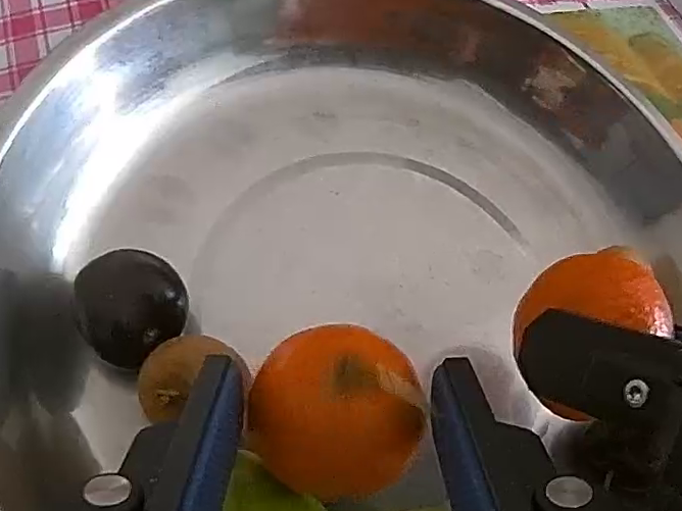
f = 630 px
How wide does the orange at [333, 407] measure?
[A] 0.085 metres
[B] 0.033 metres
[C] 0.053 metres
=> [B] 0.033 metres
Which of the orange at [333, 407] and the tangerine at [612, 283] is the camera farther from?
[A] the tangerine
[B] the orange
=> [A] the tangerine
